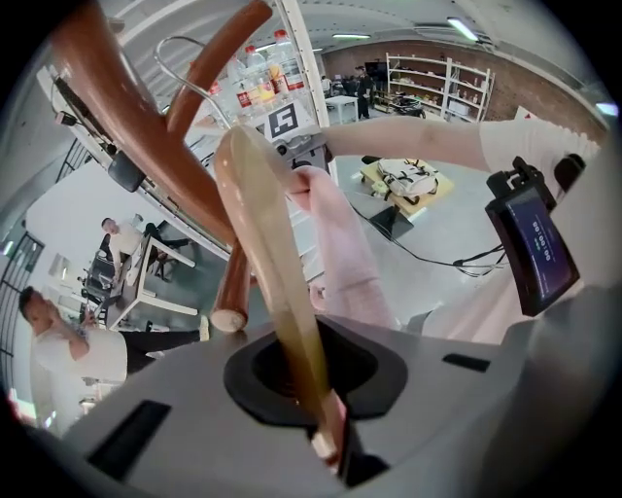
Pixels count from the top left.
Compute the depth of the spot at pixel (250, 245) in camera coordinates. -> roughly 7.0 cm
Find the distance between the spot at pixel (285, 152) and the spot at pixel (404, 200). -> roughly 104.4 cm
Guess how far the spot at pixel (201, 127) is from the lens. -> roughly 25.4 cm
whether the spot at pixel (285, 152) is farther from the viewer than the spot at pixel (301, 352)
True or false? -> true
